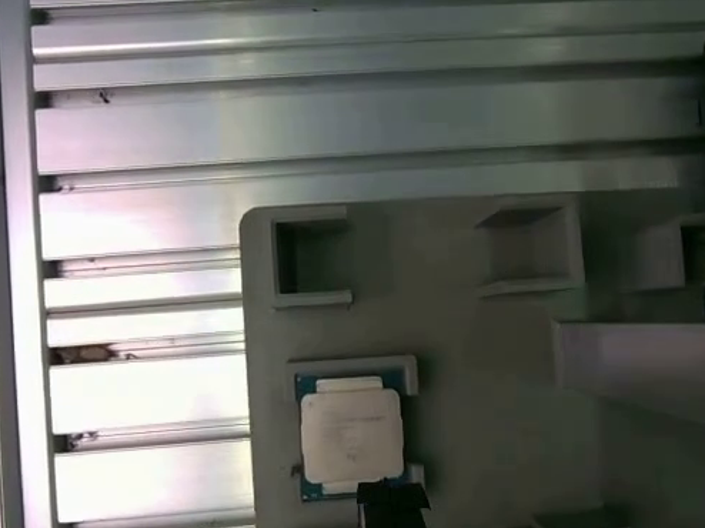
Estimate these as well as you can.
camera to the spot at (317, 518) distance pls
24.6 centimeters.
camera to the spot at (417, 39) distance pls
27.8 centimeters.
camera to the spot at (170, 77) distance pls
26.9 centimeters.
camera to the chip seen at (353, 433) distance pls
23.7 centimeters.
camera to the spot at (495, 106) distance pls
27.5 centimeters.
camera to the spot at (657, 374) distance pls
18.0 centimeters.
